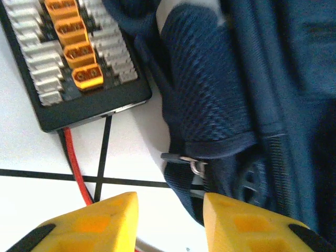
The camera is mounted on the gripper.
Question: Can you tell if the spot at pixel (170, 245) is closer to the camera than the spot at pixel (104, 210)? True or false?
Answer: False

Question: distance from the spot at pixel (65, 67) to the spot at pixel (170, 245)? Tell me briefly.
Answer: 0.135 m or so.

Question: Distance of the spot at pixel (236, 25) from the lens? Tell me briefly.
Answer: Close to 0.105 m.

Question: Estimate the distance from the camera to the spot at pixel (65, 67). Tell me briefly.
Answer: Around 0.121 m.

